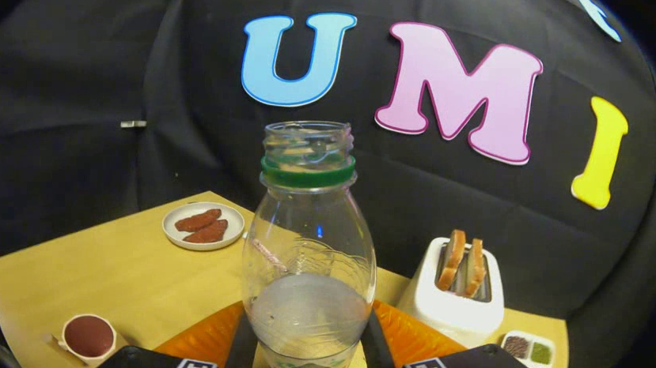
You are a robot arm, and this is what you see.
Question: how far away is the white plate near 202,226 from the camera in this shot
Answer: Approx. 0.559 metres

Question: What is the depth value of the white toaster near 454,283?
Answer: Approx. 0.277 metres

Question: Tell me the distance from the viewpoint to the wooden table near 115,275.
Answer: Approx. 0.338 metres

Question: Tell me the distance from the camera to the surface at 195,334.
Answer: Approx. 0.087 metres

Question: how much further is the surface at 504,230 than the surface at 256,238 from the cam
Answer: Approx. 0.375 metres

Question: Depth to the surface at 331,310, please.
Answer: Approx. 0.091 metres

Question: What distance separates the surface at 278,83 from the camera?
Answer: Approx. 0.607 metres

